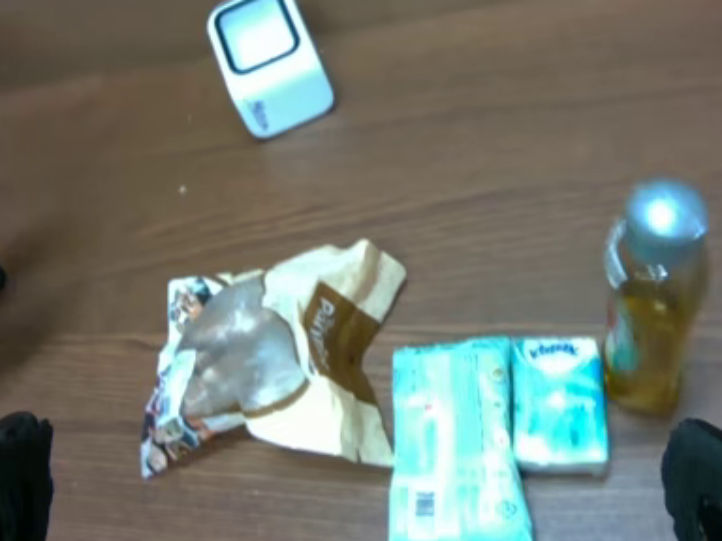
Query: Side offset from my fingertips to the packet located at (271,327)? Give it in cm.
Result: left by 6.7
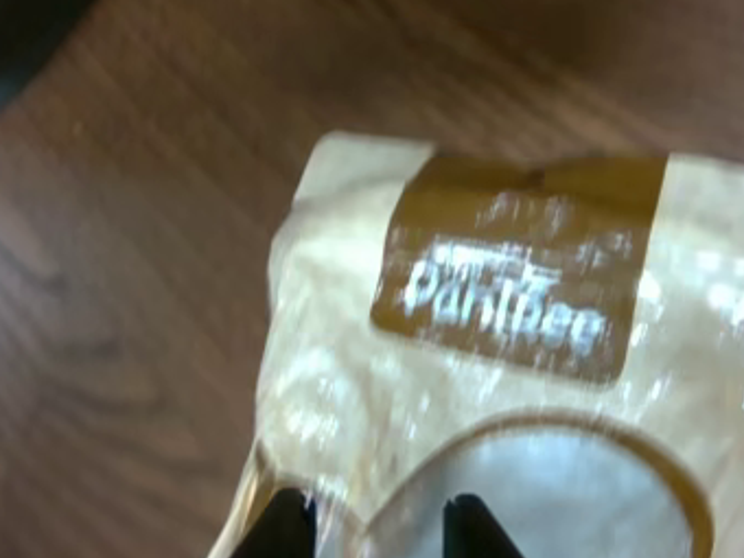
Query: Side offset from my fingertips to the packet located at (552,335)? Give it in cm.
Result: right by 4.0
